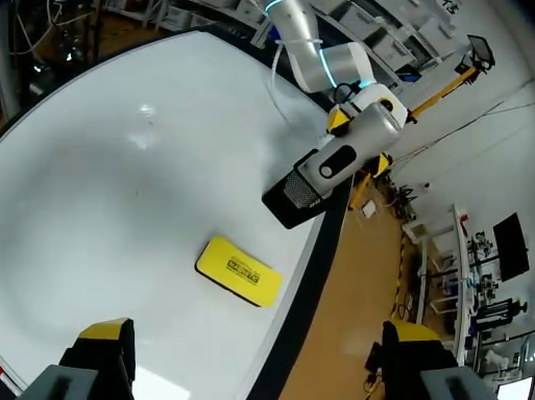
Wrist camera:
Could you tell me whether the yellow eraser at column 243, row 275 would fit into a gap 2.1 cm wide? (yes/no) no
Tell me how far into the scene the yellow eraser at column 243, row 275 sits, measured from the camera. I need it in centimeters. Around 27.2 cm.
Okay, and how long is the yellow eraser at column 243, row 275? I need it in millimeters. Around 111 mm, longest side.
